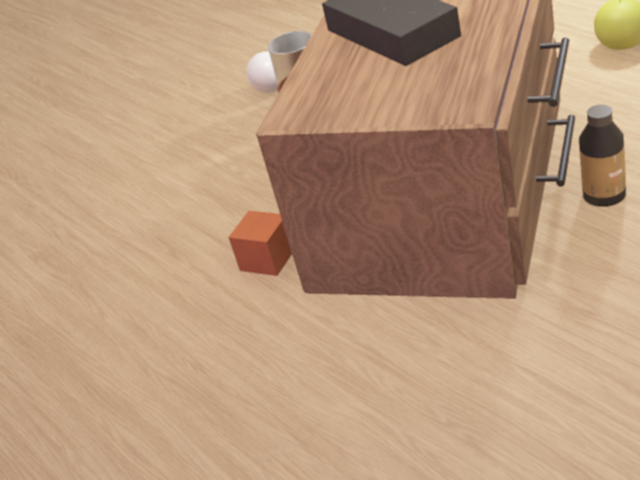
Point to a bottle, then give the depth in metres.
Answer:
(602, 159), 1.232 metres

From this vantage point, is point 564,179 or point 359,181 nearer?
point 359,181

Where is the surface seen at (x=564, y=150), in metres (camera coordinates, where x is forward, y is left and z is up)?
(1.274, -0.307, 0.112)

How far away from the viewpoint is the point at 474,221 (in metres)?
1.12

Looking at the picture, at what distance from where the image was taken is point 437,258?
1.17 metres

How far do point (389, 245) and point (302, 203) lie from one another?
0.11 m

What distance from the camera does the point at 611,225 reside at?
124.5 centimetres

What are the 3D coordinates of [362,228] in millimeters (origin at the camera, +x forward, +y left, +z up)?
(1174, -49, 13)

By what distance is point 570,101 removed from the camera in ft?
4.86

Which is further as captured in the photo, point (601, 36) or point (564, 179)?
point (601, 36)

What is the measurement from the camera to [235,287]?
4.297ft

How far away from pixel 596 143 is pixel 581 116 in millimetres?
232

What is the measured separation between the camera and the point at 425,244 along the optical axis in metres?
1.16

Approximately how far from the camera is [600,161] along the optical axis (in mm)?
1234

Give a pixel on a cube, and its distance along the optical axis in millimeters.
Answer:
(260, 243), 1282 millimeters

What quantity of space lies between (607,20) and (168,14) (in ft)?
3.02

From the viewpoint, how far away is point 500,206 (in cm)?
110.0

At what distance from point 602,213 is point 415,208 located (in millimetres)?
279

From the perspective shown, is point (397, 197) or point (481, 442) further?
point (397, 197)
